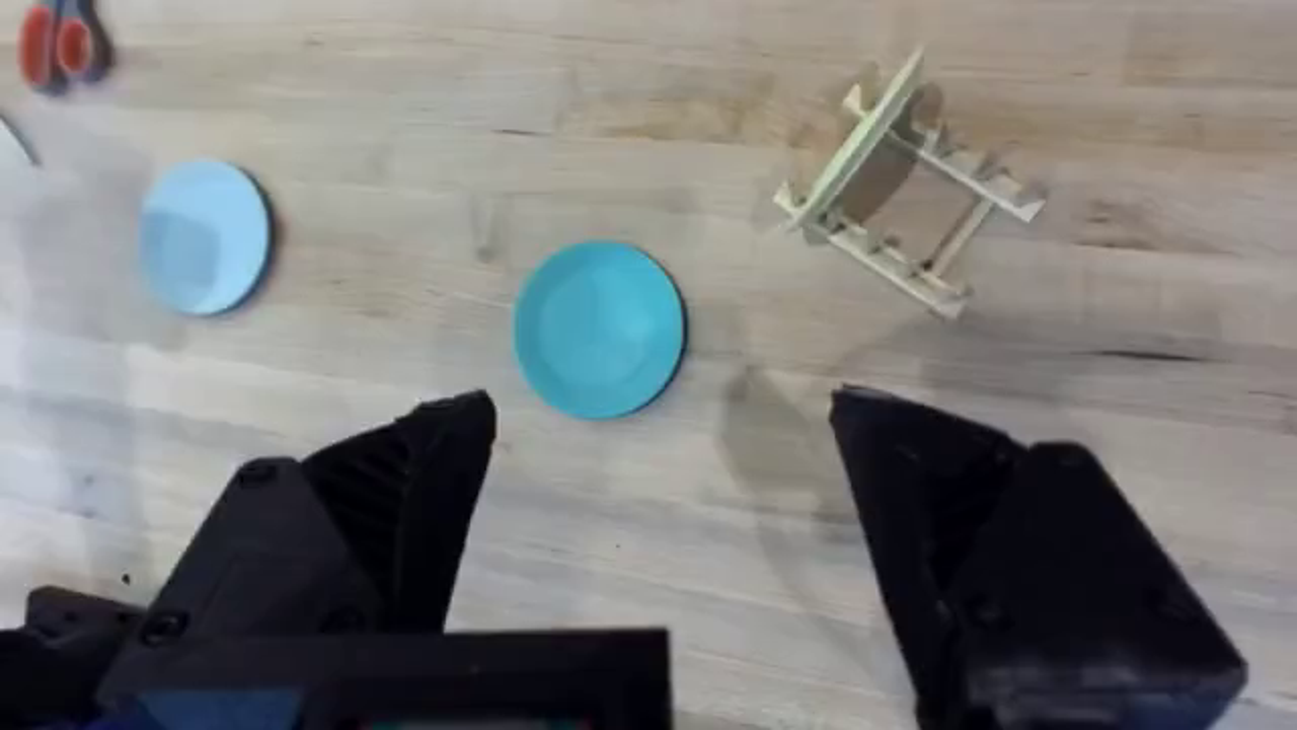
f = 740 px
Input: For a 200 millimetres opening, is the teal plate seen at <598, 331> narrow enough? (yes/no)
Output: yes
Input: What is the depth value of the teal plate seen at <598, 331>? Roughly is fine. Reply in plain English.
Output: Somewhere near 480 millimetres.
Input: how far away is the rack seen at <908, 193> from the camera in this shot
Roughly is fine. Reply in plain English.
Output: Maybe 440 millimetres.
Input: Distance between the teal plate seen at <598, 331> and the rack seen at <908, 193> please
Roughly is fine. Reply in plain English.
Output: roughly 207 millimetres
